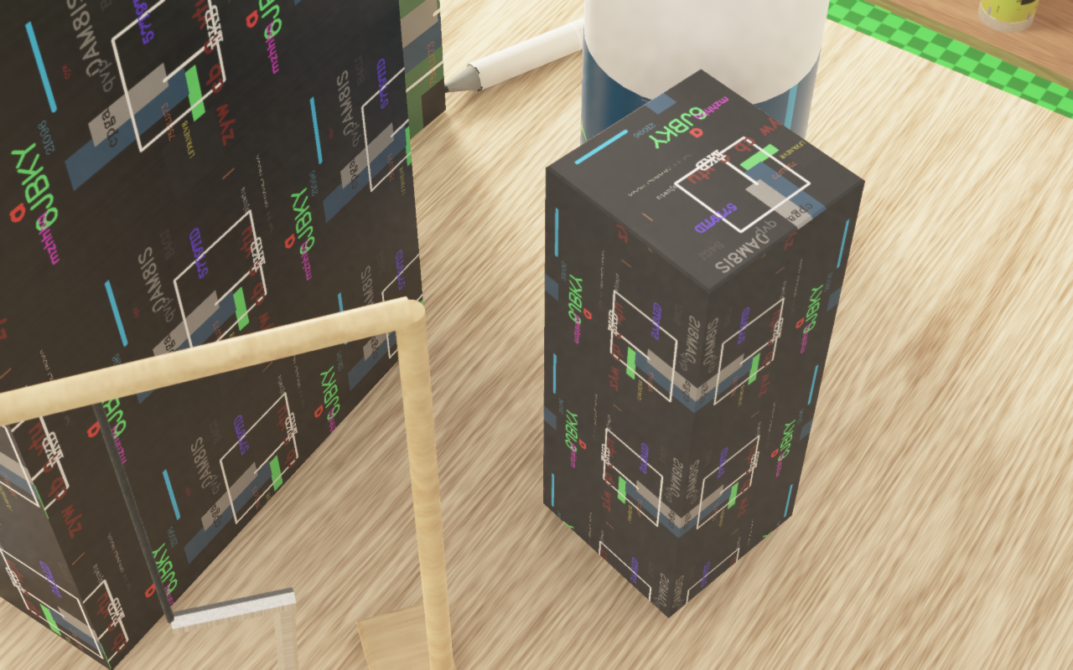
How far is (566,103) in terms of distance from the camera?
802 mm

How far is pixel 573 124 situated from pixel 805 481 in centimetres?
23.1

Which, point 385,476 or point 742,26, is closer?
point 742,26

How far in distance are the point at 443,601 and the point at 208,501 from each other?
0.185 metres

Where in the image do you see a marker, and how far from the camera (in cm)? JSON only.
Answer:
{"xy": [519, 59], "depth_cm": 80.5}

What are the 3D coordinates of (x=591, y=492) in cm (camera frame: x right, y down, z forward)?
(2.1, 5.9, 60.8)

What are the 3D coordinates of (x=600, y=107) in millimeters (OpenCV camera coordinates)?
(24, -84, 598)

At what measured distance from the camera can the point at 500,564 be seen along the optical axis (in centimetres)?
63.1

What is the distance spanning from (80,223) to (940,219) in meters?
0.427

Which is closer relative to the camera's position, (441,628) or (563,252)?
(441,628)

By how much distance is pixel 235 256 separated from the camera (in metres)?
0.549

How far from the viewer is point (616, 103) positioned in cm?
58.7

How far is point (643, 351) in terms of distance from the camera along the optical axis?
1.705 feet

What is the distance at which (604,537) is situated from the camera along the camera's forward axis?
62.0cm

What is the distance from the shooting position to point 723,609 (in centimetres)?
61.8

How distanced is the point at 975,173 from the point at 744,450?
272 mm

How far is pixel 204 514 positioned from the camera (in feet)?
1.997

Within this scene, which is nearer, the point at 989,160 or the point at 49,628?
the point at 49,628
